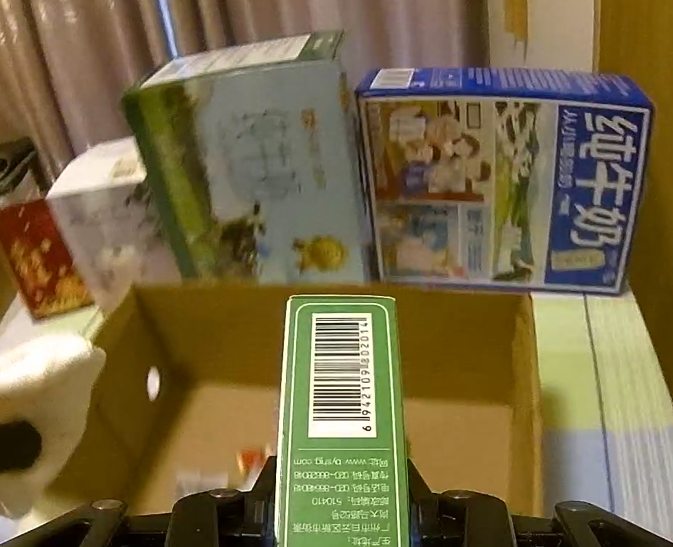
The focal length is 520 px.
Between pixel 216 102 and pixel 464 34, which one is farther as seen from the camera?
pixel 464 34

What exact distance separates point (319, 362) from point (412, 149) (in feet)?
1.344

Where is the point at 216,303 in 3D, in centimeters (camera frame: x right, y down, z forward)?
(-9.9, 2.4, 43.4)

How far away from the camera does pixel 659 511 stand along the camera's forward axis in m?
0.332

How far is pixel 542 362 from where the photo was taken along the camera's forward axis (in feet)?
1.569

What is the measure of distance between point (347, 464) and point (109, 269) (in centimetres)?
54.8

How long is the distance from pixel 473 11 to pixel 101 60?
1.027 m

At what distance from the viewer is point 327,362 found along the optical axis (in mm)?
121

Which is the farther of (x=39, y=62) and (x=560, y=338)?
(x=39, y=62)

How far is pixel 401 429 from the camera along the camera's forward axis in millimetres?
110

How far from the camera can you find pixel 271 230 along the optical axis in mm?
530

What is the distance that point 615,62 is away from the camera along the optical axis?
48.4cm

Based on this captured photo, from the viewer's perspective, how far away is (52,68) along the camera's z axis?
1342mm

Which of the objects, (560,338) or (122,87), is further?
(122,87)

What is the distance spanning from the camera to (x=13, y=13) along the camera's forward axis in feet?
4.001

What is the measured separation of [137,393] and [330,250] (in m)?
0.235

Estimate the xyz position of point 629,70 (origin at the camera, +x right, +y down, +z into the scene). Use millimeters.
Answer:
(313, -230, 486)

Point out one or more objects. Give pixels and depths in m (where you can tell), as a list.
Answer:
- white cloth (6,378): 0.163 m
- long green carton (341,421): 0.111 m
- cardboard box (526,393)
